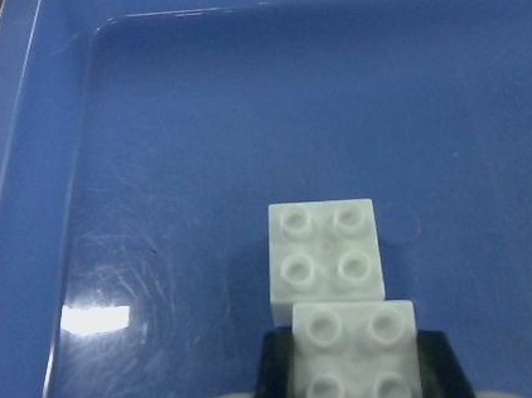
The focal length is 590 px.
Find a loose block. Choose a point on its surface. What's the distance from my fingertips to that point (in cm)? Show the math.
Where the fingertips would meet: at (354, 368), depth ≈ 16.0 cm
Loose block: at (324, 251), depth ≈ 17.1 cm
Forward = object depth - fingertip depth = 17.1 - 16.0 = 1.1 cm
Right of the fingertips ≈ -0.8 cm
Down from the fingertips ≈ -3.0 cm
Distance = √(forward² + right² + down²) = √(1.1² + (-0.8)² + (-3.0)²) = 3.3 cm
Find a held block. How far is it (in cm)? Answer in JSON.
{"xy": [357, 373], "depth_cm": 14.5}
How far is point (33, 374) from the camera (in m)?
0.17
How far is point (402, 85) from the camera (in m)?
0.23
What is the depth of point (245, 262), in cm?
19.0
